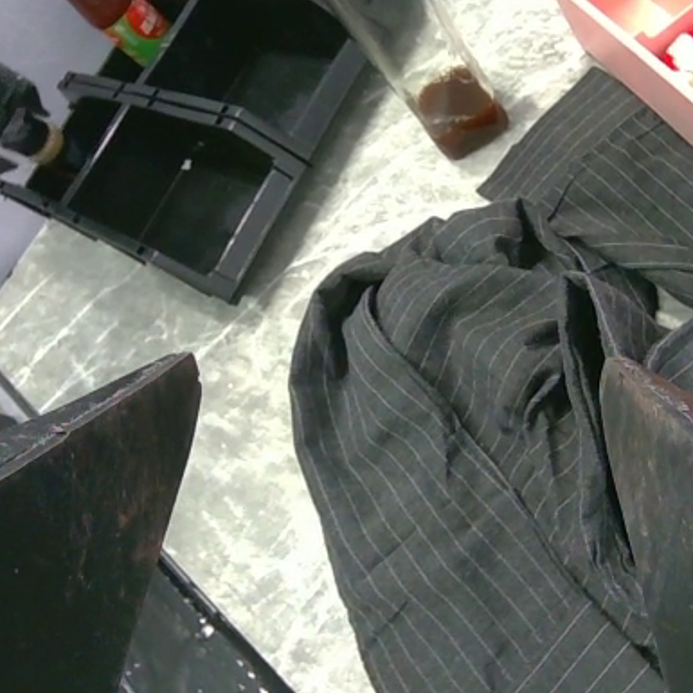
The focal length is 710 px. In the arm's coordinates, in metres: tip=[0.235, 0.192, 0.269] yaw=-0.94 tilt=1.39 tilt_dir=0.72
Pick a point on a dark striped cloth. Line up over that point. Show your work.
Dark striped cloth: at (452, 350)
Where the gripper would land: (655, 542)
Error right in the image ≈ -0.087 m
Error up in the image ≈ 0.103 m
Image right, in the arm's axes = (cos(yaw), sin(yaw)) = (cos(-0.94), sin(-0.94)) = (0.590, -0.808)
Image up, in the arm's axes = (-sin(yaw), cos(yaw)) = (0.808, 0.590)
Move = error right × image right + error up × image up = -0.087 × (0.590, -0.808) + 0.103 × (0.808, 0.590) = (0.032, 0.131) m
Goal = tip + move = (0.235, 0.192) + (0.032, 0.131) = (0.267, 0.323) m
Distance to move = √(0.032² + 0.131²) = 0.135 m
Lined up already (within 0.02 m)? 0.135 ≥ 0.02, so no
